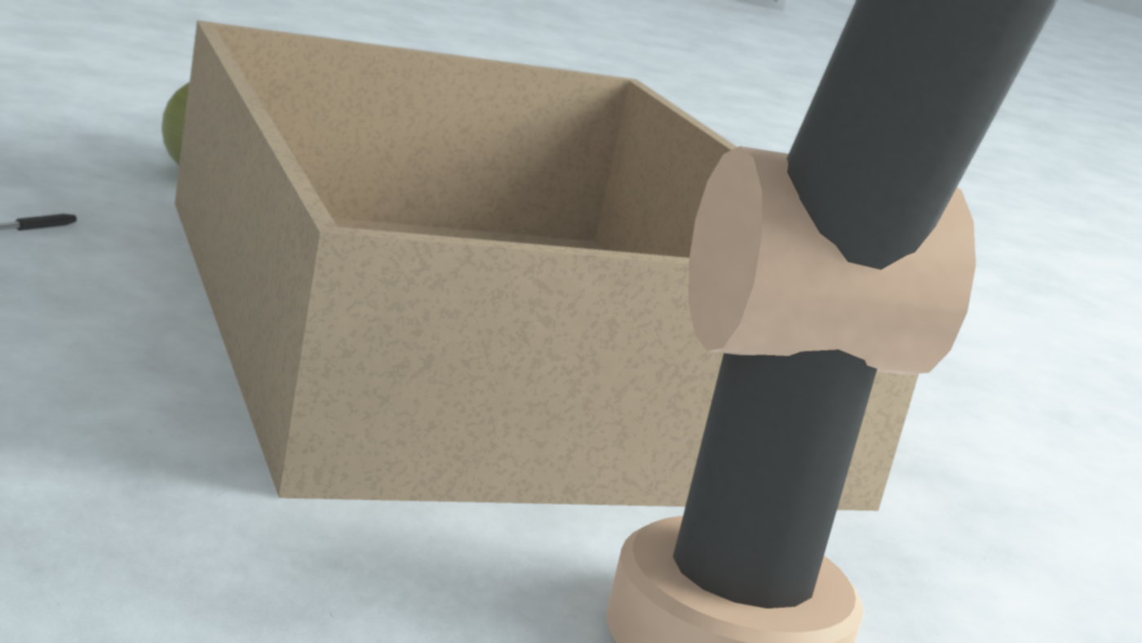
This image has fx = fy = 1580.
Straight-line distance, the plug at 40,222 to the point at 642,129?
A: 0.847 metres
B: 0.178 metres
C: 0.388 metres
C
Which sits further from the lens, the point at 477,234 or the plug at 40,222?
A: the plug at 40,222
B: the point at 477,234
B
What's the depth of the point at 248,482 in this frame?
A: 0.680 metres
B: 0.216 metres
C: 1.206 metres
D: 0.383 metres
A
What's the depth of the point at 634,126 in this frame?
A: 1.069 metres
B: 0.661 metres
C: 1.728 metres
A
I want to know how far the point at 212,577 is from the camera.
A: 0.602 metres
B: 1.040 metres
A
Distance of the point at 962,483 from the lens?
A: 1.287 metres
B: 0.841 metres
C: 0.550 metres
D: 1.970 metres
B
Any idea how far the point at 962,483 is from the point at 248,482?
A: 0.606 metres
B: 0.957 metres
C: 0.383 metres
C
